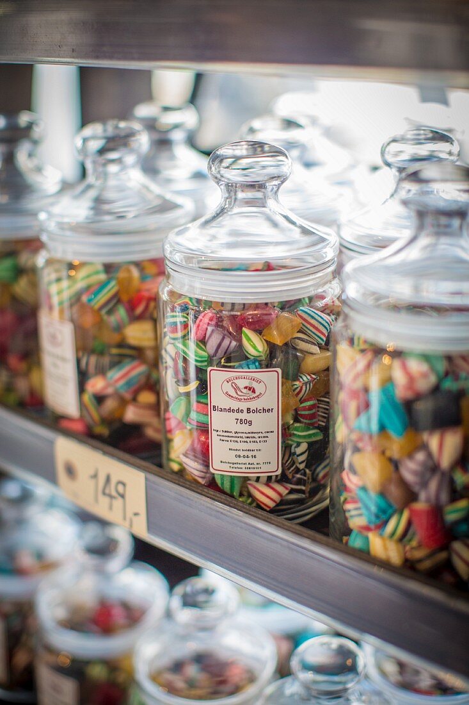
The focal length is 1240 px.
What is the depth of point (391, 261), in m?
0.703
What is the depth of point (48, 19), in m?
0.749
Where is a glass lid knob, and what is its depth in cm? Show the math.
Pixel: (249, 163)
Edge pixels: (208, 163), (291, 164)
Apparent span = √((291 - 208)² + (164 - 163)²) = 83 px
True span ≈ 5.0 cm
Depth = focal length × true span / apparent span = 1240 × 5.0 / 83 = 74.7 cm
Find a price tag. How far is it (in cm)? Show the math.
Pixel: (102, 484)
Edge pixels: (54, 447), (146, 525)
Apparent span = √((146 - 54)² + (525 - 447)²) = 121 px
True span ≈ 8.3 cm
Depth = focal length × true span / apparent span = 1240 × 8.3 / 121 = 85.1 cm
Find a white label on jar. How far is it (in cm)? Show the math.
Pixel: (245, 422)
Edge pixels: (242, 370), (247, 474)
Apparent span = √((247 - 242)² + (474 - 370)²) = 104 px
True span ≈ 6.3 cm
Depth = focal length × true span / apparent span = 1240 × 6.3 / 104 = 75.1 cm
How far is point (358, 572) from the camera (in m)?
0.708
